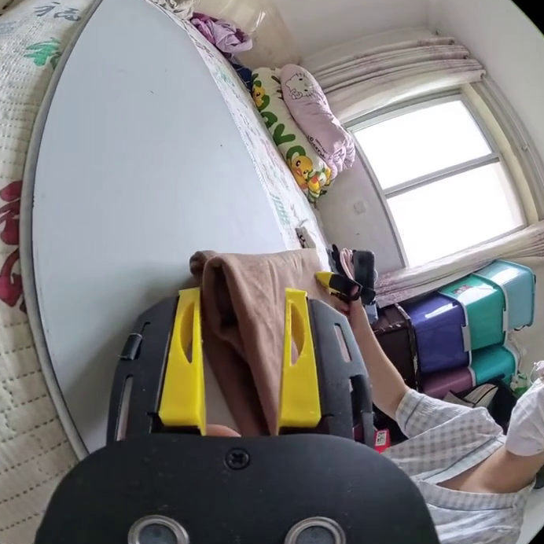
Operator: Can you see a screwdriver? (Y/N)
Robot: N.
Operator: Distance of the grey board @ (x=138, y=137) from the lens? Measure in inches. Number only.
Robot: 7.1
